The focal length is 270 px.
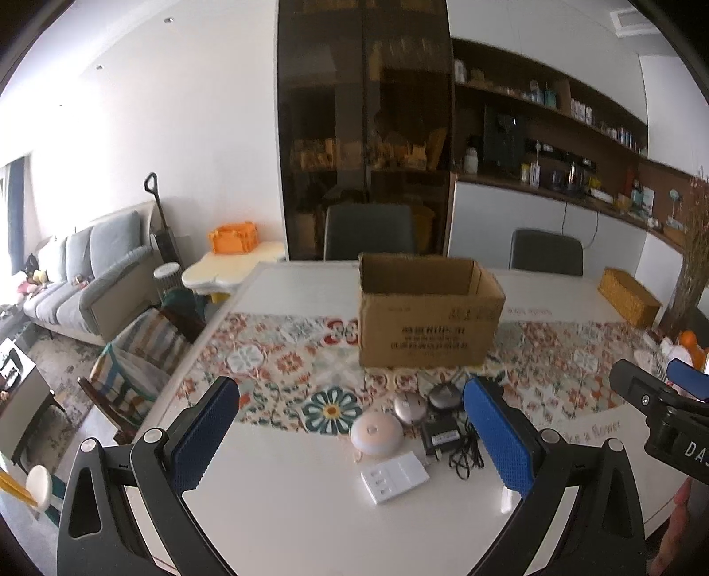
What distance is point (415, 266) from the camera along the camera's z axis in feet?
1.673

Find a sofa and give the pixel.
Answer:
[84,284]

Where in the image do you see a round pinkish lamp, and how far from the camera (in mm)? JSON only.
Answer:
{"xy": [377, 434], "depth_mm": 322}

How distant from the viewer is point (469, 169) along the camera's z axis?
123.9 cm

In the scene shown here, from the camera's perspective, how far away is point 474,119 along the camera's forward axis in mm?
1225

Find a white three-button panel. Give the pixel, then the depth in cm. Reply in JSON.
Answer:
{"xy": [394, 478], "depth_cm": 28.1}

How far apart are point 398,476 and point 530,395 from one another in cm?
28.2

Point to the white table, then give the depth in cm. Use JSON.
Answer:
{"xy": [283, 487], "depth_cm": 28.4}

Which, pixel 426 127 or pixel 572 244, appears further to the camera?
pixel 426 127

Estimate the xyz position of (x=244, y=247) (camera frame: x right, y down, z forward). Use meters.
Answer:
(-0.667, -0.338, 1.582)

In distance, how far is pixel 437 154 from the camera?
1.146 metres

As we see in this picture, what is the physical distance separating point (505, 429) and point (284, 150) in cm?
141.7

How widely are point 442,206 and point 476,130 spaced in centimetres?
58.5

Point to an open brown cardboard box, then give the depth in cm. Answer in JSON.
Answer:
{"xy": [425, 319], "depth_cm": 40.1}

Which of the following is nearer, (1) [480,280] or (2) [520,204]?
(1) [480,280]

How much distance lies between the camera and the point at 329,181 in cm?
128.4

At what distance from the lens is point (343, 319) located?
59.7 cm

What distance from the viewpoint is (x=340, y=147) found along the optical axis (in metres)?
1.183

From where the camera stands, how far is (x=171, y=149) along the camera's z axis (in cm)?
145.7

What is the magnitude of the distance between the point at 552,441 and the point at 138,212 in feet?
8.045

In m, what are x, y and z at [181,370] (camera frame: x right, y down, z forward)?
(-0.334, 0.136, 0.448)
